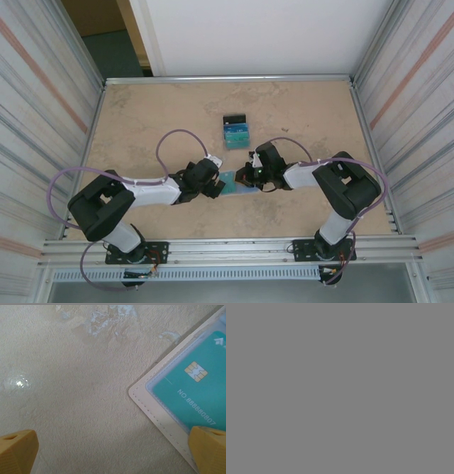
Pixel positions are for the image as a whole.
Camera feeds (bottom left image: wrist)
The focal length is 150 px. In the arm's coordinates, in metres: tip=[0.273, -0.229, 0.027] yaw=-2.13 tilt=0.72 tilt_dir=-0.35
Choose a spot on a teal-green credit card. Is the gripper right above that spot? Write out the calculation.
Teal-green credit card: pixel (201, 389)
Where the gripper would land: (115, 432)
Error right in the image: about 0.055 m
Error up in the image: about 0.027 m
Image right, in the arm's axes = (cos(yaw), sin(yaw)) = (cos(-2.13), sin(-2.13)) = (-0.531, -0.848)
Image up, in the arm's axes = (-sin(yaw), cos(yaw)) = (0.848, -0.531)
Move = error right * image right + error up * image up = 0.055 * (-0.531, -0.848) + 0.027 * (0.848, -0.531) = (-0.006, -0.061) m
Target = tip + move = (0.273, -0.229) + (-0.006, -0.061) = (0.267, -0.290) m
Distance to move = sqrt((-0.006)^2 + (-0.061)^2) = 0.061 m
Lined up (within 0.02 m)? 0.061 >= 0.02, so no
